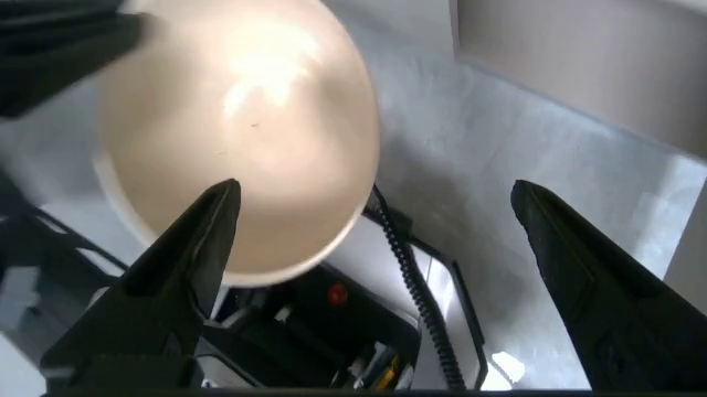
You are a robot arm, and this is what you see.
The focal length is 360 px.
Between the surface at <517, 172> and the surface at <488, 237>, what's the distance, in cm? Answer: 13.6 cm.
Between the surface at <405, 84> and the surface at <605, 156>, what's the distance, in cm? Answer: 39.0 cm.
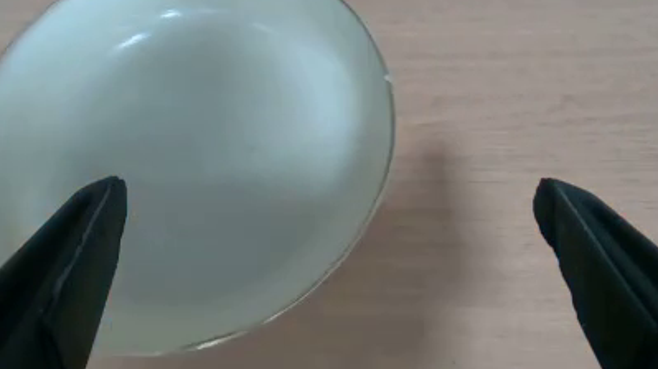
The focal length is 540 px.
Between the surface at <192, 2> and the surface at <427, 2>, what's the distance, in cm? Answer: 7.8 cm.
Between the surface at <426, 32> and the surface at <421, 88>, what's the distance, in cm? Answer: 2.0 cm.
